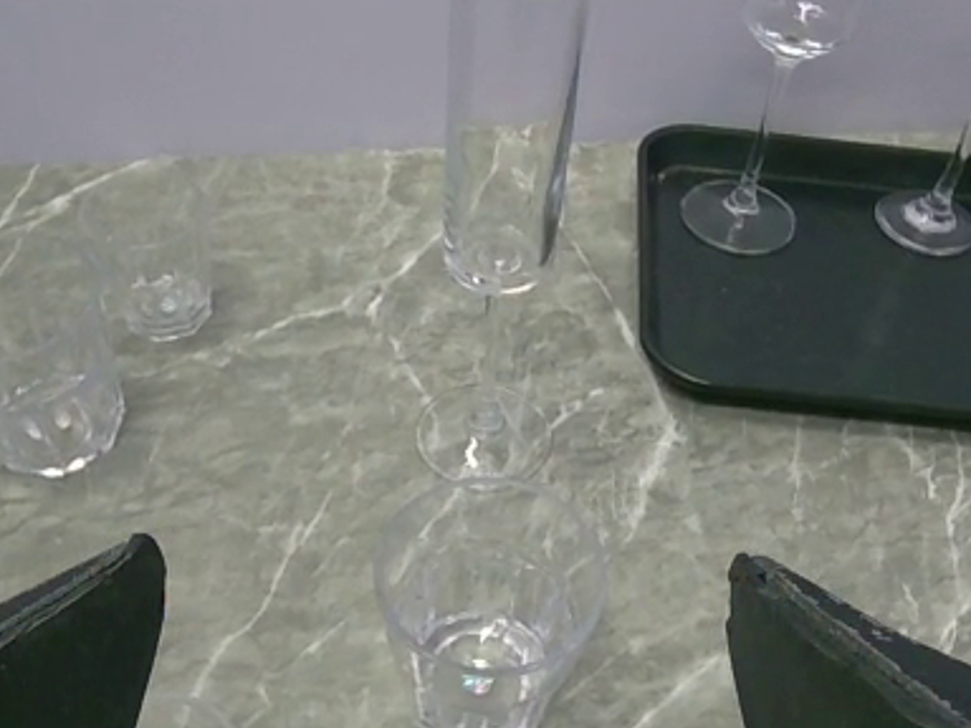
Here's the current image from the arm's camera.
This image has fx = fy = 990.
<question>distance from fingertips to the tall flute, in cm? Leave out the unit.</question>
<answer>25.3</answer>
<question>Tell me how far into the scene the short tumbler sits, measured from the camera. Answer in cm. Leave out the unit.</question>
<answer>44.4</answer>
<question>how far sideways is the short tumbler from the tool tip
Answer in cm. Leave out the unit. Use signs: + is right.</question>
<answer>+0.6</answer>
